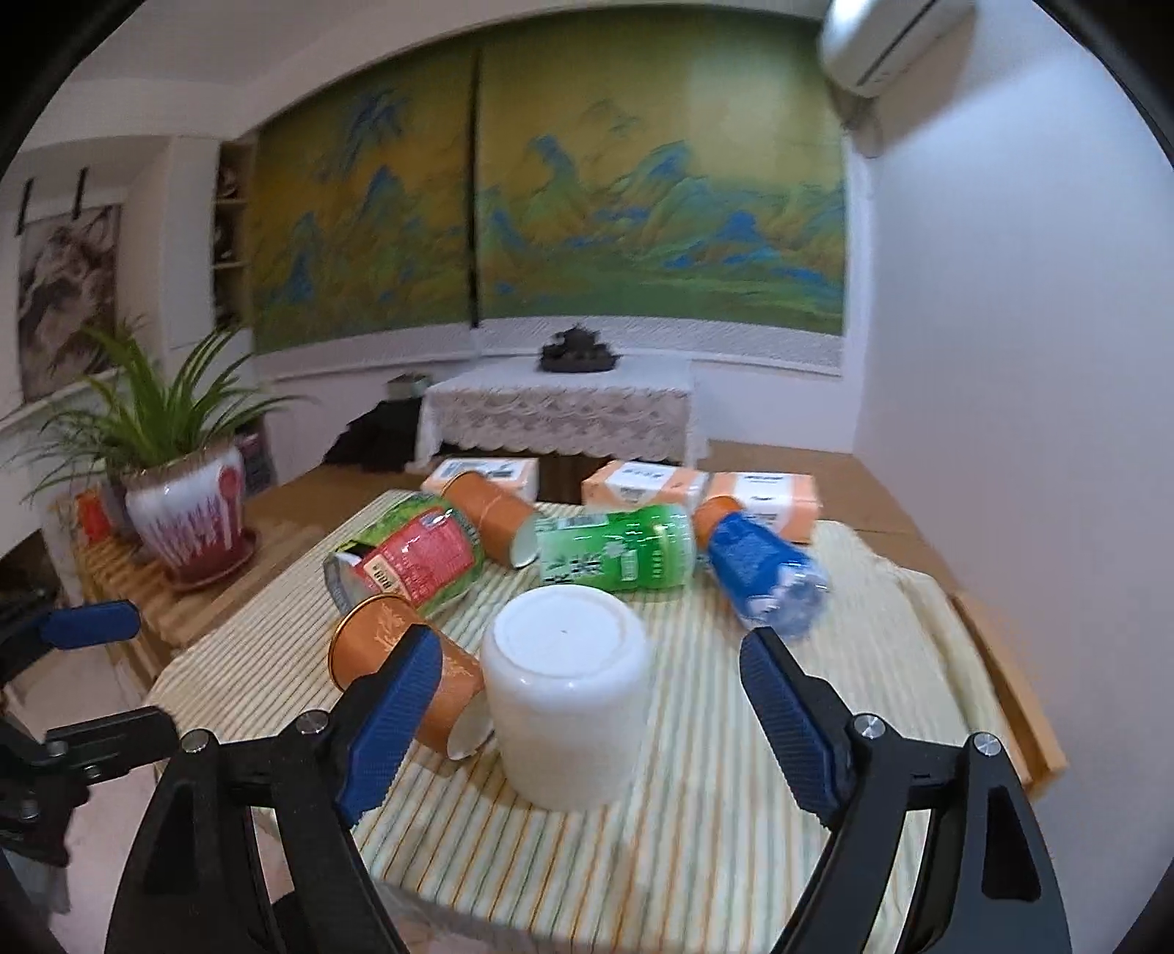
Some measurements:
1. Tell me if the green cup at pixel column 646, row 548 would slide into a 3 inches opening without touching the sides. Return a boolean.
true
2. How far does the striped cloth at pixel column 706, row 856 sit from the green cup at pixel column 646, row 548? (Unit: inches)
Estimated: 8.4 inches.
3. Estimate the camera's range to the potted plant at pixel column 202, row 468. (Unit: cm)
The potted plant at pixel column 202, row 468 sits about 32.7 centimeters away.
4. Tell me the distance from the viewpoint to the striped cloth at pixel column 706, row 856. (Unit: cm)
Maybe 15.9 centimeters.
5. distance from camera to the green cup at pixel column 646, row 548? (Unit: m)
Depth: 0.327 meters.
